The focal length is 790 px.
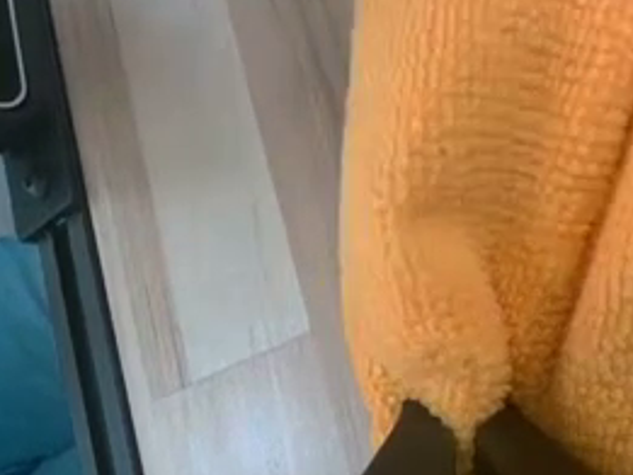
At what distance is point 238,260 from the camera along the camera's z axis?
0.498 ft

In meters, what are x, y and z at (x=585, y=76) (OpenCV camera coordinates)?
(0.033, -0.020, 0.097)

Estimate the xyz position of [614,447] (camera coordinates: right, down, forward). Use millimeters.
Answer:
(37, 26, 95)

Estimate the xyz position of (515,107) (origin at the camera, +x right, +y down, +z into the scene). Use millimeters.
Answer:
(25, -16, 98)

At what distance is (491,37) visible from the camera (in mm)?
96

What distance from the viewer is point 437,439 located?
0.291 ft

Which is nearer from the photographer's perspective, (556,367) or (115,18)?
(556,367)

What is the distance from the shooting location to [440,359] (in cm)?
9.6

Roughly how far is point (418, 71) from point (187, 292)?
79 millimetres

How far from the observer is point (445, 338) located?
0.314 feet

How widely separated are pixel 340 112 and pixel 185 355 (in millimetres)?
58

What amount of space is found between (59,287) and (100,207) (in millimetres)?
23

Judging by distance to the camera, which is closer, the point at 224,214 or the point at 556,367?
the point at 556,367

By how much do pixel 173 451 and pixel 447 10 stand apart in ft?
0.344

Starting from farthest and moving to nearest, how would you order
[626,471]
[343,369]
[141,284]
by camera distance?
[141,284]
[343,369]
[626,471]

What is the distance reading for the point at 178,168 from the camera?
0.165m

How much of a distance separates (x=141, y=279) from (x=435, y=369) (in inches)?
3.54

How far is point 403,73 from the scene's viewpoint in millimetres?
100

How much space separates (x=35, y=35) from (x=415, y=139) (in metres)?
0.127

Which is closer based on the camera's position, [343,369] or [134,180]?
[343,369]

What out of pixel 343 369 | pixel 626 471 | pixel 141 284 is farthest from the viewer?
pixel 141 284

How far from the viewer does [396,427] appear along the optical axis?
0.093 metres

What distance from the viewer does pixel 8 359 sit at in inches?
21.54
